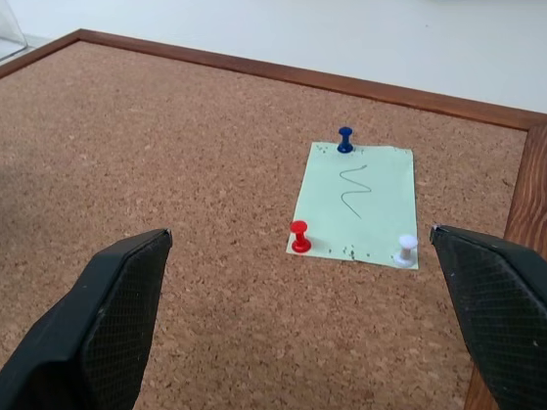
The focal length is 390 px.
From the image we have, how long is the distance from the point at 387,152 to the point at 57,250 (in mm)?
162

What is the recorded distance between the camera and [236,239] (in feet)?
0.528

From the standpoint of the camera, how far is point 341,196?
0.573ft

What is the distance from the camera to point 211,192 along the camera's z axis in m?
0.183

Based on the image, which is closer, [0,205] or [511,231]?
[511,231]

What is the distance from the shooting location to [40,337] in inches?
2.30

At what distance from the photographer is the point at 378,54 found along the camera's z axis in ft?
0.964

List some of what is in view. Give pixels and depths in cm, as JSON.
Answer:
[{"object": "green note", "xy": [359, 200], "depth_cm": 17.2}]

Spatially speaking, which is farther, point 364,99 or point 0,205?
point 364,99

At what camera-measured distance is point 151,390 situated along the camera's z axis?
0.388 ft

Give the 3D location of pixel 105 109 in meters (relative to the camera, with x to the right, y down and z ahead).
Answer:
(-0.111, -0.063, 0.248)

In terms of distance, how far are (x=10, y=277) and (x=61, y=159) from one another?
79 millimetres

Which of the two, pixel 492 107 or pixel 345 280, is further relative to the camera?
pixel 492 107

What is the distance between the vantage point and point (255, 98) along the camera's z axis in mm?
244

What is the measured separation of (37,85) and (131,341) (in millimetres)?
284

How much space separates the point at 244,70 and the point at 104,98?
98mm

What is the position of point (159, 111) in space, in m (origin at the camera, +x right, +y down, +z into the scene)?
(-0.073, -0.060, 0.241)

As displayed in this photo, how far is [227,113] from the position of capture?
23.4 centimetres
